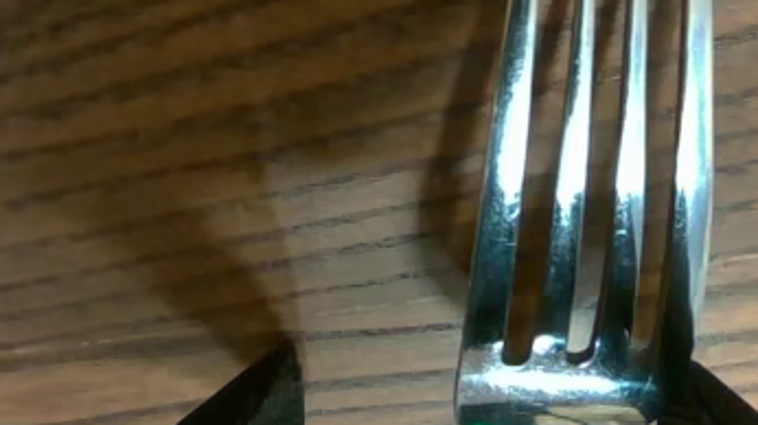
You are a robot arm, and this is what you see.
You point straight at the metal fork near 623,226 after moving 0.6 in right and 1.1 in up.
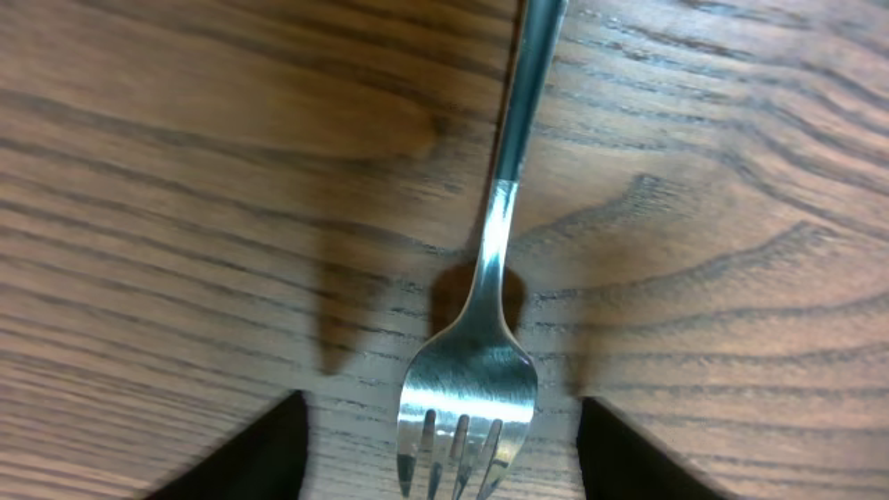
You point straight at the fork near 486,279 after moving 0.3 in right and 1.2 in up.
